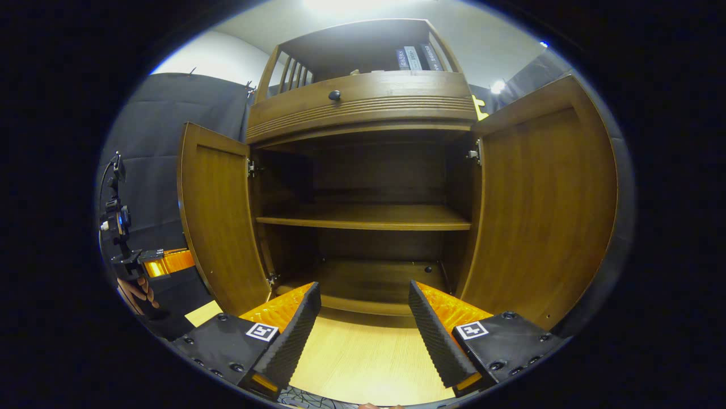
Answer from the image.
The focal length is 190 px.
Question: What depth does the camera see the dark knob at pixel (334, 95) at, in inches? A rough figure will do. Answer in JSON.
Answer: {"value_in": 12}

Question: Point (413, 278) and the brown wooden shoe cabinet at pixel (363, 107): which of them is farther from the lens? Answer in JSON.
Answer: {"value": "point (413, 278)"}

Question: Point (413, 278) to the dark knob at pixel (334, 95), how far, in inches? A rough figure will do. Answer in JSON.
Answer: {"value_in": 26}

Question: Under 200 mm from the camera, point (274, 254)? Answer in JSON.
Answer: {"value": false}

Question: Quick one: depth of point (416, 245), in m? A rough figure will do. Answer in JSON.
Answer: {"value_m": 0.74}

